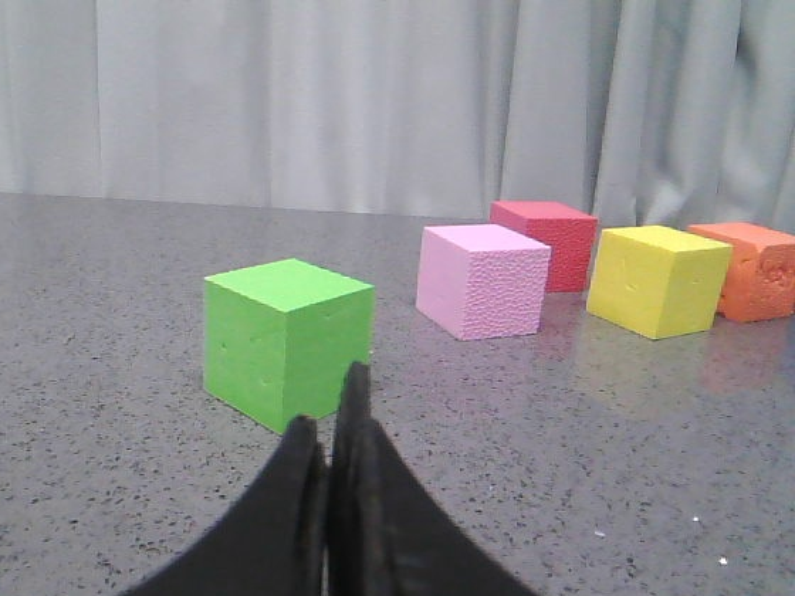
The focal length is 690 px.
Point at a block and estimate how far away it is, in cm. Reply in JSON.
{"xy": [288, 322], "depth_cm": 30.3}
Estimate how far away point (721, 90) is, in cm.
76.2
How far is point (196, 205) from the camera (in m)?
0.777
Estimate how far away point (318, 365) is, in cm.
32.5
